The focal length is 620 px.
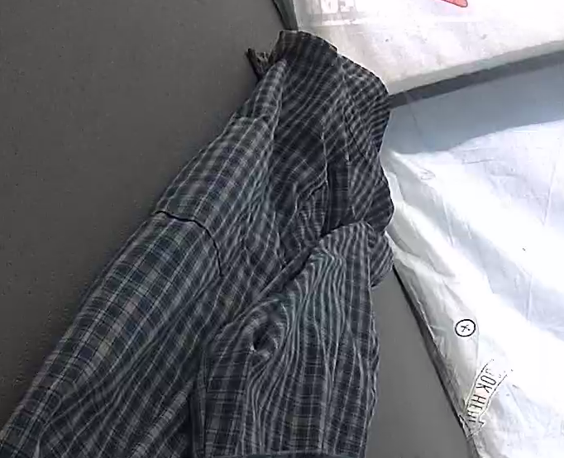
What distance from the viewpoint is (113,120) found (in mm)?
330

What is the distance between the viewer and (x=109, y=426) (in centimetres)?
24.2

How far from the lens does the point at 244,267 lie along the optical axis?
37.3cm

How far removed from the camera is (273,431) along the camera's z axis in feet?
1.100

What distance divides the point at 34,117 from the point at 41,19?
6.1cm

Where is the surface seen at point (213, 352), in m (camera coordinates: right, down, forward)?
(-0.036, 0.064, 0.316)

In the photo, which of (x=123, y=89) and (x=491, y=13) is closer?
(x=123, y=89)

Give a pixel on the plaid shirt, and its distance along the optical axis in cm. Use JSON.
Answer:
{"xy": [255, 303], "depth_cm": 37.2}

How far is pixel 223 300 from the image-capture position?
0.343 meters

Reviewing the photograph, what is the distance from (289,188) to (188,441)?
24.0 centimetres

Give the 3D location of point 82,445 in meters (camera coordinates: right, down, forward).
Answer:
(-0.081, 0.082, 0.226)

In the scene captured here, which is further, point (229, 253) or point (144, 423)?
point (229, 253)

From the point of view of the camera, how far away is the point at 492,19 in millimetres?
588

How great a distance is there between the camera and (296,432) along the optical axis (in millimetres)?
358

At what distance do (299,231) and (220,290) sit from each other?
0.136 meters

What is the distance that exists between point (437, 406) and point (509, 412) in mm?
171

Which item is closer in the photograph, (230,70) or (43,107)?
(43,107)

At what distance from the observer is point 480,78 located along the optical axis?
0.617 meters
